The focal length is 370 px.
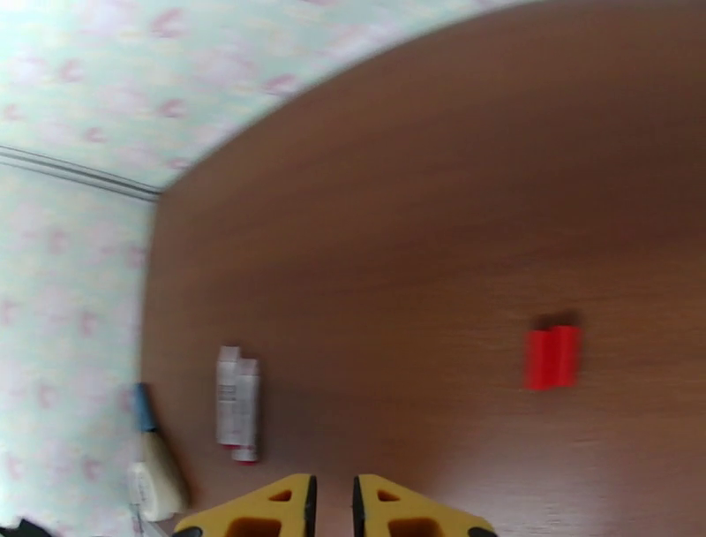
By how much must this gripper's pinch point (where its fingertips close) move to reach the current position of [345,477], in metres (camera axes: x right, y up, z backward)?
(-0.002, -0.116, -0.218)

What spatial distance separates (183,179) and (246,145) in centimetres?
20.9

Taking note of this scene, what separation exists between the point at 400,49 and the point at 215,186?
0.34 m

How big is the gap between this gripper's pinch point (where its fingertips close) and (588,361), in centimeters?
19.1

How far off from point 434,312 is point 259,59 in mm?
397

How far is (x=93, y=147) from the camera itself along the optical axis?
0.55 meters

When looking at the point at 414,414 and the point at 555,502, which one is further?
the point at 414,414

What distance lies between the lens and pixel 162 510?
0.49 meters

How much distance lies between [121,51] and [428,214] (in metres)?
0.46

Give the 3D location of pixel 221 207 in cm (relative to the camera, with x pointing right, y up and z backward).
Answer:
(-17.6, 12.4, -50.6)

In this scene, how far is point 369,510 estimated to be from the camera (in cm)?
6.9

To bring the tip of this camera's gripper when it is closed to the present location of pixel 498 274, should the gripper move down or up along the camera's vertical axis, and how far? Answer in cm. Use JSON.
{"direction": "up", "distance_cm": 6.3}

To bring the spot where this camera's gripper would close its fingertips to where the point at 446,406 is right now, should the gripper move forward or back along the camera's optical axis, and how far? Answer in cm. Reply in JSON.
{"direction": "forward", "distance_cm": 17.0}

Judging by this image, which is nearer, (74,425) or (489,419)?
(489,419)

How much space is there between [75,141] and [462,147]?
680 millimetres

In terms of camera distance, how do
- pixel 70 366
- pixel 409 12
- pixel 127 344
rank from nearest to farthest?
pixel 409 12 → pixel 70 366 → pixel 127 344

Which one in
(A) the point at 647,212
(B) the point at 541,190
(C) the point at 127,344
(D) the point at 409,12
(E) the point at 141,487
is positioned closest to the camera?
(A) the point at 647,212

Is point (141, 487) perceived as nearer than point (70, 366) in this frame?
Yes

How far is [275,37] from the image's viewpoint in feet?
1.22

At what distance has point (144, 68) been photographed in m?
0.39

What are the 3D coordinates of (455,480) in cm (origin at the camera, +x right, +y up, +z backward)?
(8.3, -13.9, -24.4)

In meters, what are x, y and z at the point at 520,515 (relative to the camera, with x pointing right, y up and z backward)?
(0.126, -0.158, -0.206)

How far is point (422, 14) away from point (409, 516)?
458 mm

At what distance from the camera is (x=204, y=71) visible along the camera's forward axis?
1.386 ft

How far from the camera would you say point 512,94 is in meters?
0.25

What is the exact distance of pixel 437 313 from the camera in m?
0.28

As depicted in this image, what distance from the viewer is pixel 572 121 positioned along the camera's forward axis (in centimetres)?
21.7
